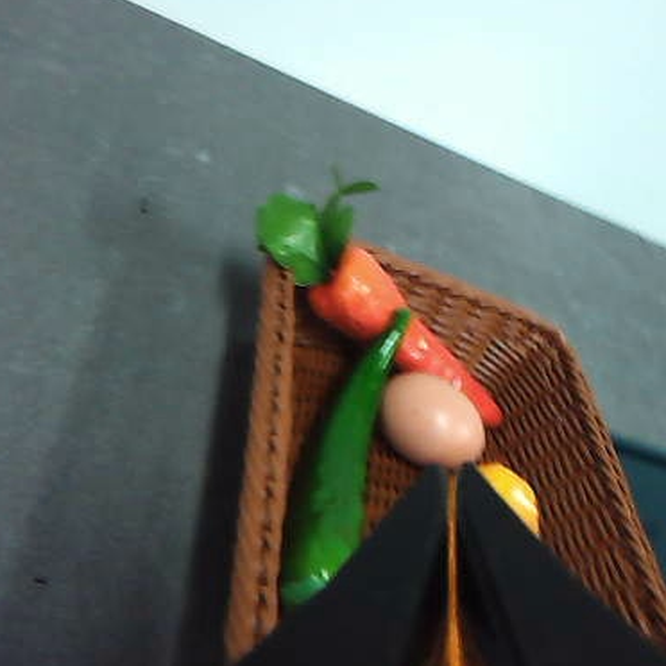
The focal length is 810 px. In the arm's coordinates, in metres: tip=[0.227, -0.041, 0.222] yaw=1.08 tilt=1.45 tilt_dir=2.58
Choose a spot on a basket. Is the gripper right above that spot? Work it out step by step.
Basket: at (573, 453)
Where the gripper would land: below the image
Error right in the image: about 0.151 m
Error up in the image: about 0.246 m
Image right, in the arm's axes = (cos(yaw), sin(yaw)) = (cos(1.08), sin(1.08)) = (0.471, 0.882)
Image up, in the arm's axes = (-sin(yaw), cos(yaw)) = (-0.882, 0.471)
Move = error right * image right + error up * image up = 0.151 * (0.471, 0.882) + 0.246 * (-0.882, 0.471) = (-0.146, 0.249) m
Target = tip + move = (0.227, -0.041) + (-0.146, 0.249) = (0.081, 0.208) m
Distance to move = sqrt((-0.146)^2 + 0.249^2) = 0.289 m
Lined up (within 0.02 m)? 0.289 >= 0.02, so no
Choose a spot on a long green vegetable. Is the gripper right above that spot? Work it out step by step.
Long green vegetable: at (335, 478)
Where the gripper would land: below the image
Error right in the image: about 0.027 m
Error up in the image: about 0.172 m
Image right, in the arm's axes = (cos(yaw), sin(yaw)) = (cos(1.08), sin(1.08)) = (0.471, 0.882)
Image up, in the arm's axes = (-sin(yaw), cos(yaw)) = (-0.882, 0.471)
Move = error right * image right + error up * image up = 0.027 * (0.471, 0.882) + 0.172 * (-0.882, 0.471) = (-0.139, 0.105) m
Target = tip + move = (0.227, -0.041) + (-0.139, 0.105) = (0.088, 0.064) m
Distance to move = sqrt((-0.139)^2 + 0.105^2) = 0.174 m
Lined up (within 0.02 m)? 0.174 >= 0.02, so no
